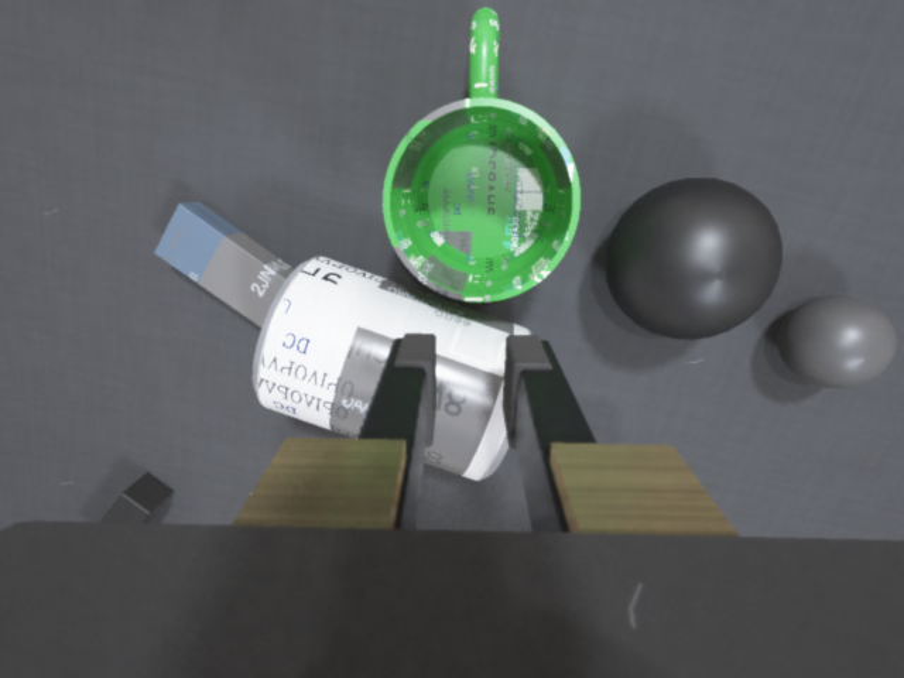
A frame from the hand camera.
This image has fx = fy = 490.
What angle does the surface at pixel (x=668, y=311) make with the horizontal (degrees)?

39 degrees.

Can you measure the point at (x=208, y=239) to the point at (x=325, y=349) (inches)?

4 inches.

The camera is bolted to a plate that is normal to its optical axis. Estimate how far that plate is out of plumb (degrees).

71 degrees.

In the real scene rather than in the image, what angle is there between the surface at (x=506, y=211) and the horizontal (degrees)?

0 degrees.

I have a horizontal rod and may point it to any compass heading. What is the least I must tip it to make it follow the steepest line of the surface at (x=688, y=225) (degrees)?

37 degrees.

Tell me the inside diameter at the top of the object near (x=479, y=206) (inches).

3 inches.

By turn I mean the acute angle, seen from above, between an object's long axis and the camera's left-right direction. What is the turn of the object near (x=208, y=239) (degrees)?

36 degrees.

